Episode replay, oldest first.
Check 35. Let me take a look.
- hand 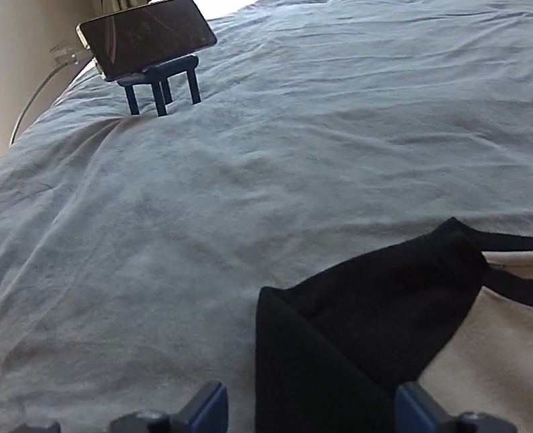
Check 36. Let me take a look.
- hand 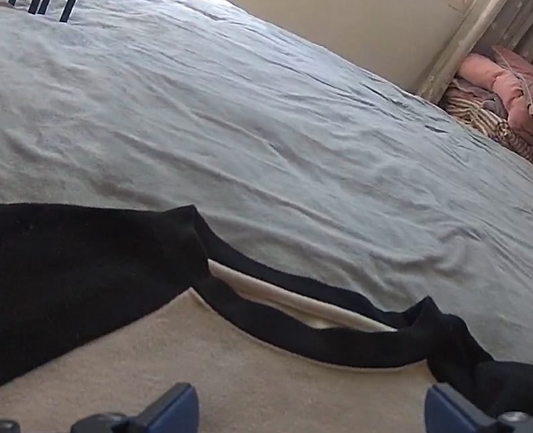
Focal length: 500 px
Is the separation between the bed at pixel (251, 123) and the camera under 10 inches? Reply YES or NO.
NO

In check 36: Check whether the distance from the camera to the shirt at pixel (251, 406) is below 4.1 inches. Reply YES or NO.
NO

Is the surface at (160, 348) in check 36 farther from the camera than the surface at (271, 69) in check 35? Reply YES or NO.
NO

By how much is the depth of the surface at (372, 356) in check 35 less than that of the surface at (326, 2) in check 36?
80.7 inches

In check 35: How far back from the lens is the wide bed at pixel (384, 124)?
about 16.1 inches

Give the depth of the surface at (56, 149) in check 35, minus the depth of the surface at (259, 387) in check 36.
11.4 inches

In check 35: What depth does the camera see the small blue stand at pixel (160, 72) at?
about 20.3 inches

